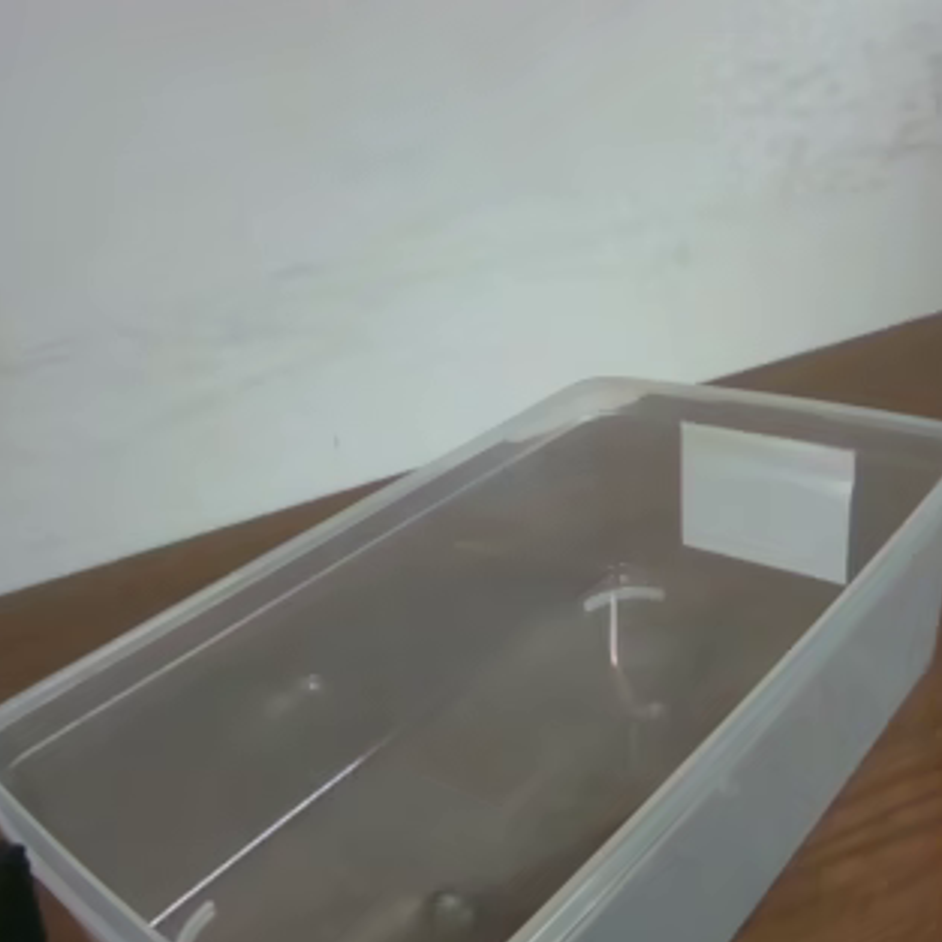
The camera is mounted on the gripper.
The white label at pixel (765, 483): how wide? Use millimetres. 76 mm.
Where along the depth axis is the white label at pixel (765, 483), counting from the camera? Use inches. 16.7 in.
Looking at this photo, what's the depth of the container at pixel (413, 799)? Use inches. 14.9 in.
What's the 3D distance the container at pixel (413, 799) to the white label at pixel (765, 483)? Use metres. 0.199 m.
